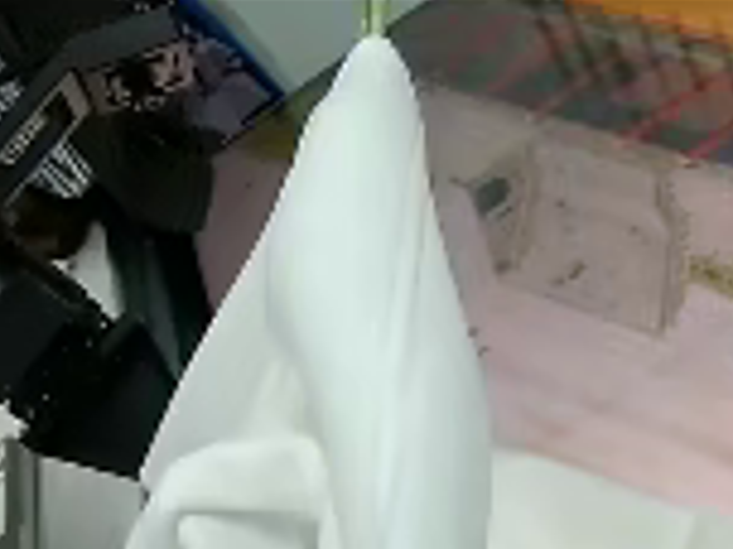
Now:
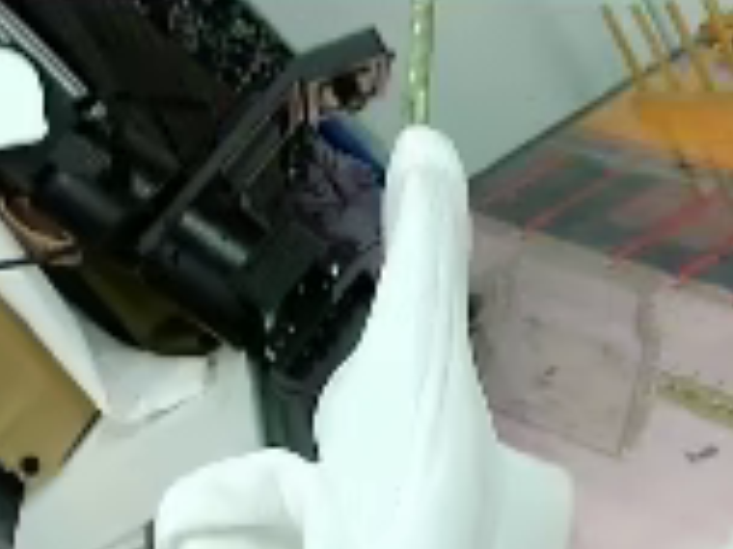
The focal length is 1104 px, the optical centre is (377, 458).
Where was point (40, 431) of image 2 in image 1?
out of view
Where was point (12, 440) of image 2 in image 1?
out of view
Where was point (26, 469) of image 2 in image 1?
out of view
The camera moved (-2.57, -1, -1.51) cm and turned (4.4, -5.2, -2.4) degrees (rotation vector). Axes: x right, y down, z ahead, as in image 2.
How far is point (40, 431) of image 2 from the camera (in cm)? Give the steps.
Match in image 1: out of view, so can't triangulate
Estimated depth ≈ 113.2 cm
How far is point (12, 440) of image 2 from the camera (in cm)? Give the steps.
Match in image 1: out of view, so can't triangulate
Estimated depth ≈ 111.4 cm
